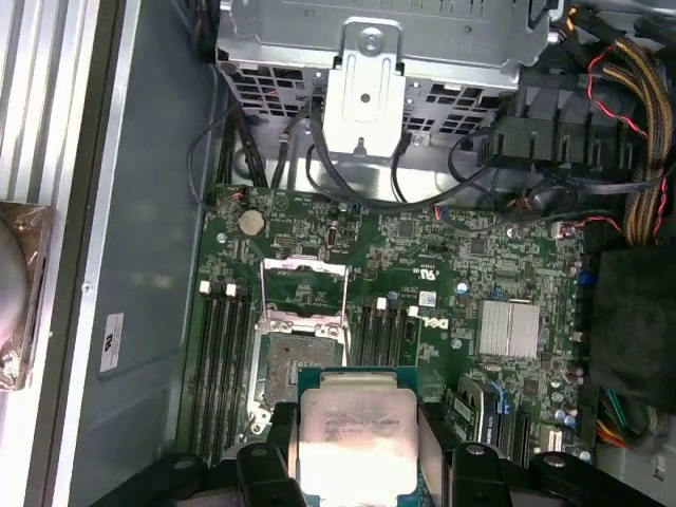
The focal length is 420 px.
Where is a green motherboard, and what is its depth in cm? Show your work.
Location: (308, 280)
Edges: (190, 324), (572, 314)
Size in the image = √((572 − 190)² + (324 − 314)²) = 382 px
True size ≈ 30.2 cm
Distance = focal length × true size ÷ size in the image = 420 × 30.2 ÷ 382 = 33.2 cm
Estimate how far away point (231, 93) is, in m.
0.343
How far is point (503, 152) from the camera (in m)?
0.262
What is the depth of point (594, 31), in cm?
23.9
